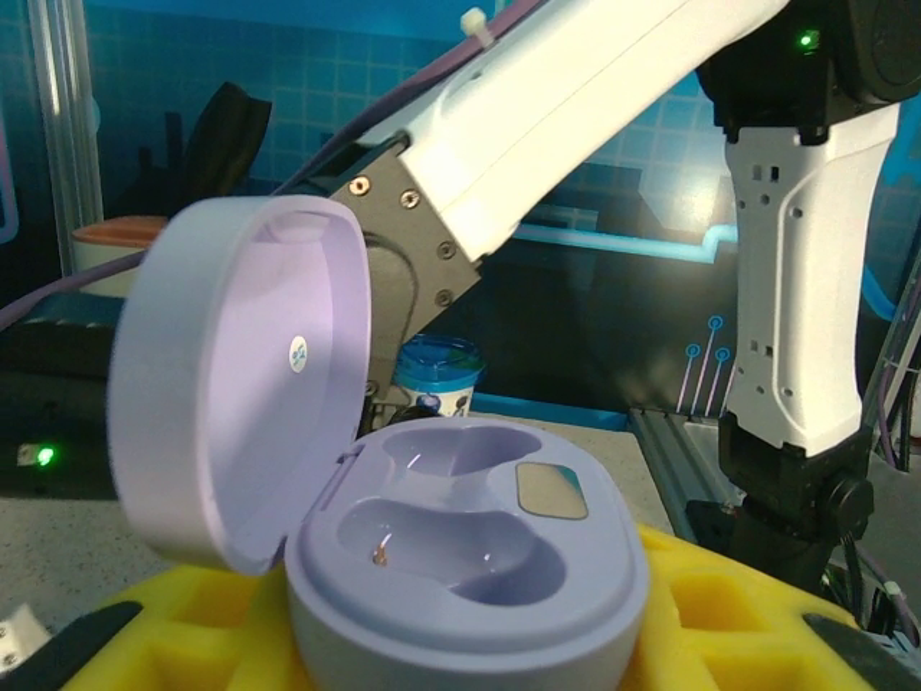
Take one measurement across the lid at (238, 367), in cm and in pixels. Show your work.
Physical span ~ 3.6 cm
Edges: (204, 565), (268, 197)
Span in pixels = sqrt((268 - 204)**2 + (565 - 197)**2) = 374 px
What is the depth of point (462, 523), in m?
0.06
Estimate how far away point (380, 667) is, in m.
0.05
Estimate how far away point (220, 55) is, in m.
0.65
